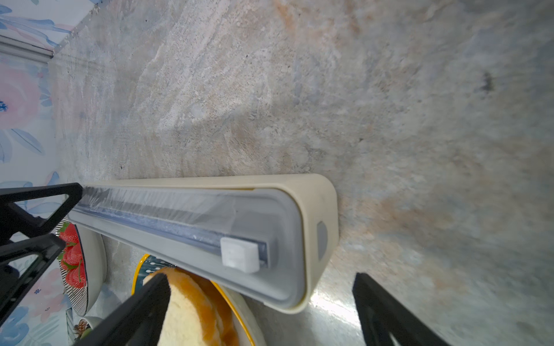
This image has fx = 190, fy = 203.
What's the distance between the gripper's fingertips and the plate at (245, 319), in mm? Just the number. 64
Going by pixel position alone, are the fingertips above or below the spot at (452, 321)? above
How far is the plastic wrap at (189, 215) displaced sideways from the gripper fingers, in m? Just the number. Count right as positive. -0.046
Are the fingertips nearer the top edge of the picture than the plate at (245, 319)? yes
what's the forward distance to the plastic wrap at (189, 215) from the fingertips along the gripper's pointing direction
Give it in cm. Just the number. 3.0
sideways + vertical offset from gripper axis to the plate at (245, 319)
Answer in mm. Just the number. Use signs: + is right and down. (-15, 60)
